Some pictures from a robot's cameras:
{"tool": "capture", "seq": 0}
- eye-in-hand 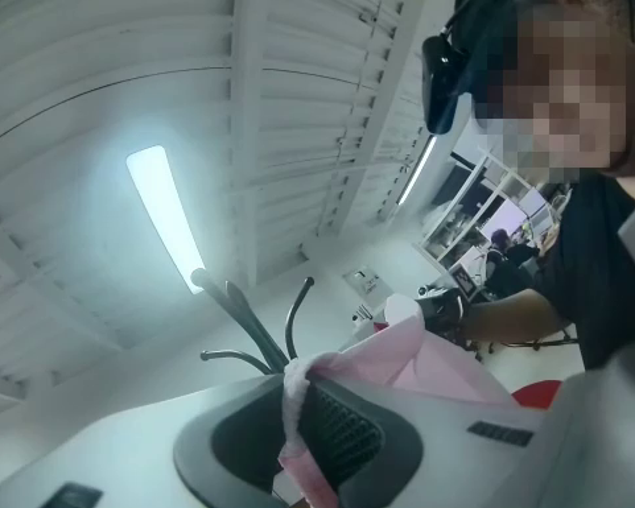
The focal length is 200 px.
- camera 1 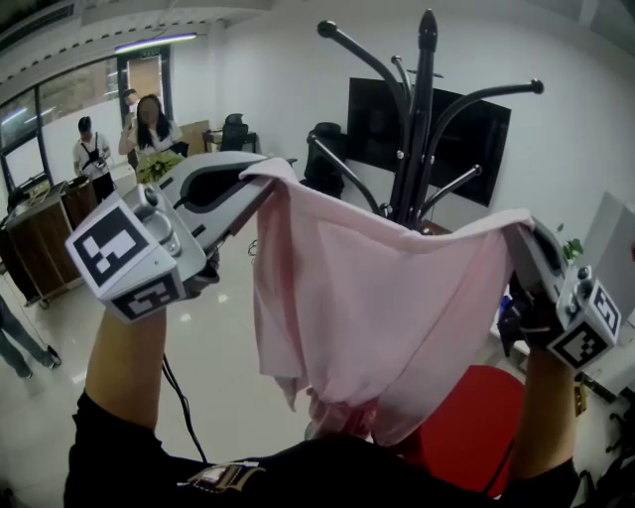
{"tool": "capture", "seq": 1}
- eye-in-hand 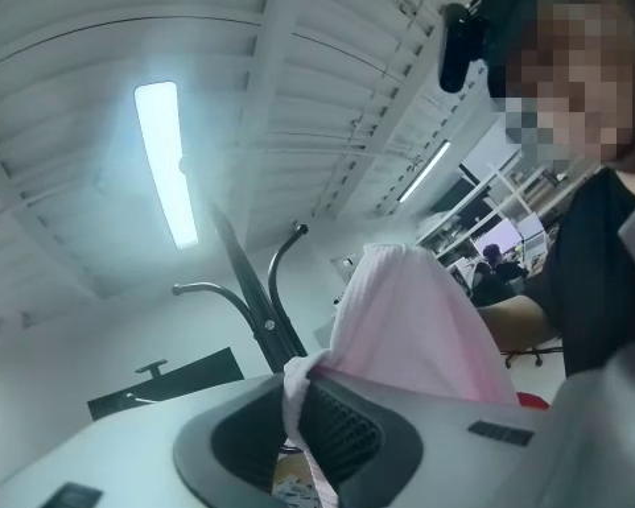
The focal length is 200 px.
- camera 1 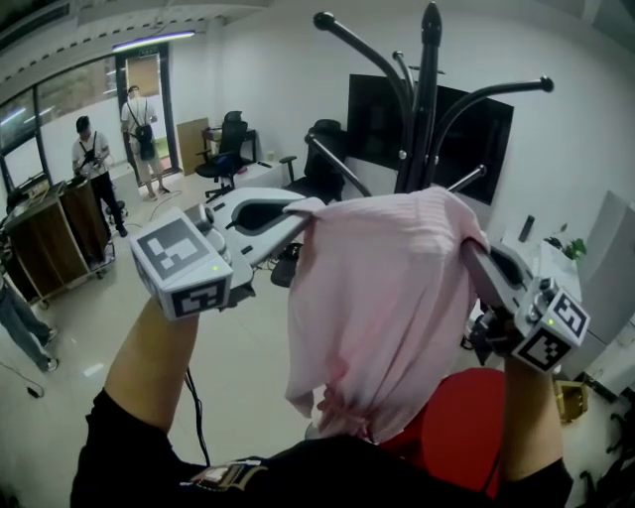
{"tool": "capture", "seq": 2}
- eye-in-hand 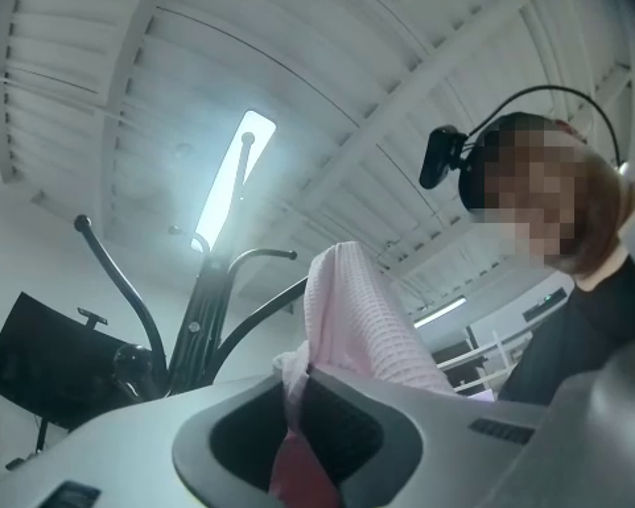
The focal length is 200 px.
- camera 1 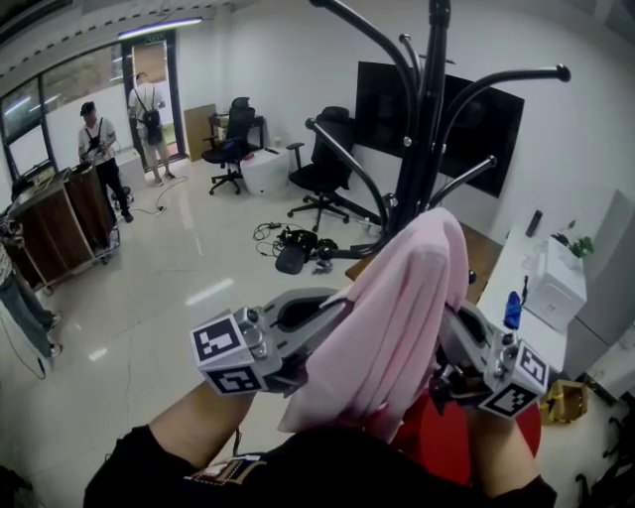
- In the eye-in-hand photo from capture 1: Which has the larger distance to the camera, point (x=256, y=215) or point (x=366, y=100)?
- Point (x=256, y=215)
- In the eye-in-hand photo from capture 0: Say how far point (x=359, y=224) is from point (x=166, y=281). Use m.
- 2.91 m
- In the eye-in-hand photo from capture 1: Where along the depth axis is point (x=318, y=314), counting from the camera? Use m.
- 2.24 m
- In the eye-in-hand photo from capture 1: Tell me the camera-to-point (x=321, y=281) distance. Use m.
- 2.48 m
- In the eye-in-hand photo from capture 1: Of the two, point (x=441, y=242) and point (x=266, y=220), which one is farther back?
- Point (x=441, y=242)
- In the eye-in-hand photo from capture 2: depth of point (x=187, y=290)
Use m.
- 1.87 m
